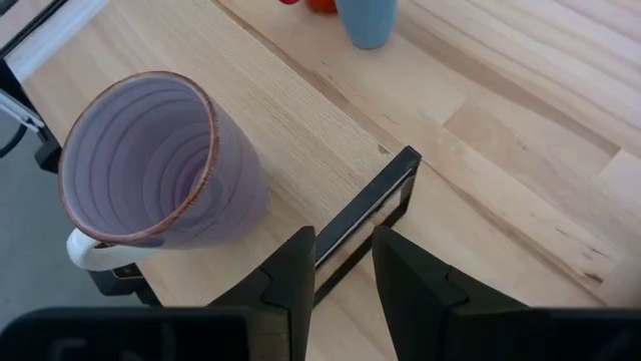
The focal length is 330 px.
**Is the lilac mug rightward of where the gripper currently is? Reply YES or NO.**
NO

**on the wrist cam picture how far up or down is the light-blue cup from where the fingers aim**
84 mm up

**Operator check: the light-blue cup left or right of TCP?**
right

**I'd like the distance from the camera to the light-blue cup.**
388 mm

